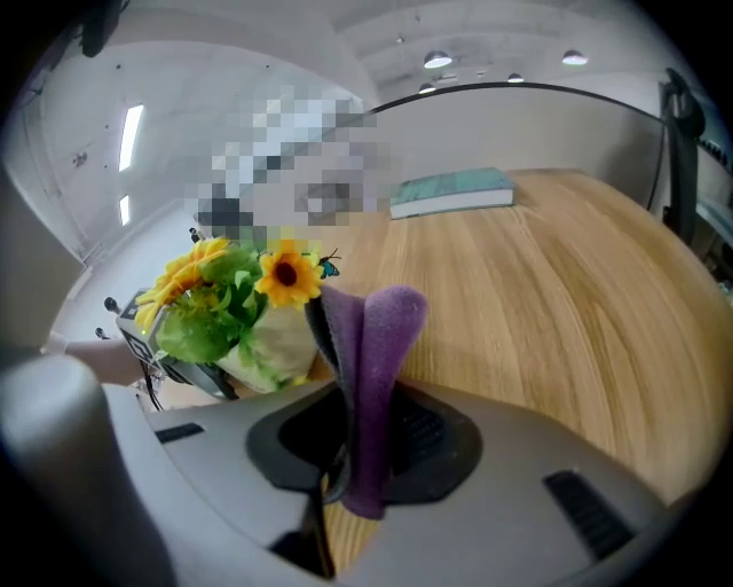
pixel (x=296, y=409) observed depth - 6.0 centimetres
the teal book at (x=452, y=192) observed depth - 28.1 centimetres
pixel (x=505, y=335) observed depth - 11.9 centimetres
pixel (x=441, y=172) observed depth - 41.1 centimetres
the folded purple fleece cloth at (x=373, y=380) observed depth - 8.3 centimetres
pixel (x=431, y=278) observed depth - 19.9 centimetres
